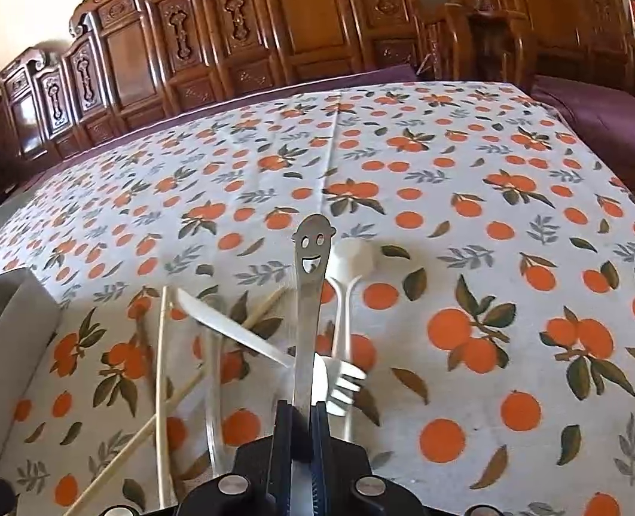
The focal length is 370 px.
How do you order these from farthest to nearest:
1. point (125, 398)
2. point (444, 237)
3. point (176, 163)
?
point (176, 163) → point (444, 237) → point (125, 398)

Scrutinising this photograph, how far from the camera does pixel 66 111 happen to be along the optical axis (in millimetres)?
1292

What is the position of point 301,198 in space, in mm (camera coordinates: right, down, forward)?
(-14, -52, 318)

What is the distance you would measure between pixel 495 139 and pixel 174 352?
1.218ft

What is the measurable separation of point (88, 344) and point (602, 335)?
346mm

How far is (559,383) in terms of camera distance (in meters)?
0.147

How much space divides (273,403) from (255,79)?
4.054 feet

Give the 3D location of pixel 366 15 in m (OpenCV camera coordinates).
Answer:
(0.164, -0.805, 1.009)

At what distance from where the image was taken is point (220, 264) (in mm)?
270

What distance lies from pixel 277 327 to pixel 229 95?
1.218 meters

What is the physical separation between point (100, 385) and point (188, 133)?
48.9 cm

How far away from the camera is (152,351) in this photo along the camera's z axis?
0.708 feet

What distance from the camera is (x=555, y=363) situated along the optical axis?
156 mm

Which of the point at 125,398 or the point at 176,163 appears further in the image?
the point at 176,163

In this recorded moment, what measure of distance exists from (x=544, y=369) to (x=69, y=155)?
184.9 centimetres

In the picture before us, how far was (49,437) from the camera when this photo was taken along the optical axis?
0.574ft

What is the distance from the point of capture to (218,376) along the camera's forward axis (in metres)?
0.190

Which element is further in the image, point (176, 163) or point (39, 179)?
point (39, 179)

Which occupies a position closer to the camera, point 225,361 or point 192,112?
point 225,361

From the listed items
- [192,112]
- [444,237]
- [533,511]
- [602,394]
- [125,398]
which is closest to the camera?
[533,511]

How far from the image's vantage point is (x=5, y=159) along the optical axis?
1441mm

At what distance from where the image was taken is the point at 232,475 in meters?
0.074

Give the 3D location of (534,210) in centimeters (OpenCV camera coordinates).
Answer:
(16.9, -4.4, 25.2)
